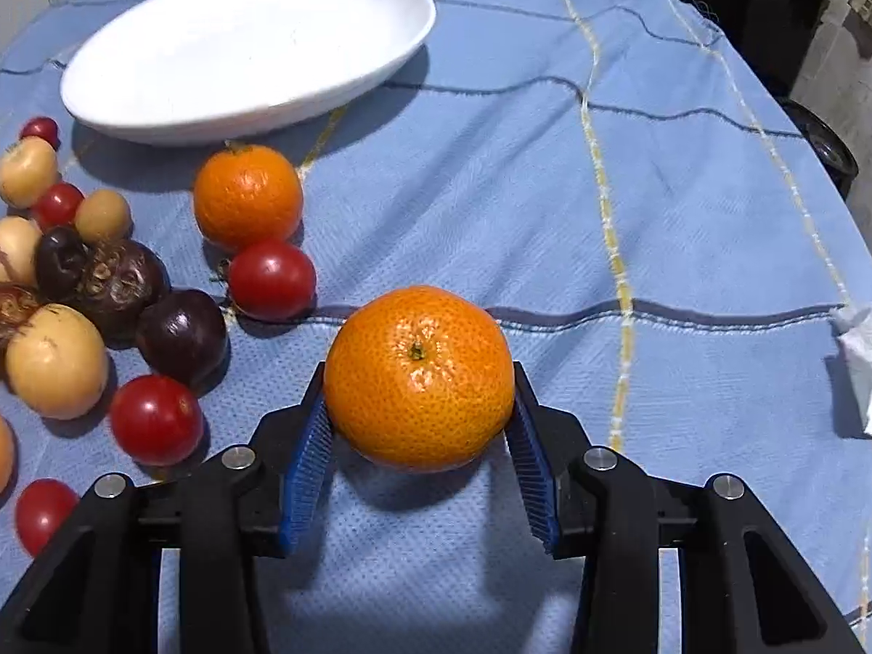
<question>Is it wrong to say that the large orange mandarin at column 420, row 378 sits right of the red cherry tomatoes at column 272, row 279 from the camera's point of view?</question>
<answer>No.</answer>
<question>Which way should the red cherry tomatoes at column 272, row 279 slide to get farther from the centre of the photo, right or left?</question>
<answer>Left.</answer>
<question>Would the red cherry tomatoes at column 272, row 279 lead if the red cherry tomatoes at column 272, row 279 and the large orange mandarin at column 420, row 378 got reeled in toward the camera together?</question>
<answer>No.</answer>
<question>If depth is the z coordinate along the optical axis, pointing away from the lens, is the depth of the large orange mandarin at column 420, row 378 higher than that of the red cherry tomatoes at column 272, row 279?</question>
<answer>No.</answer>
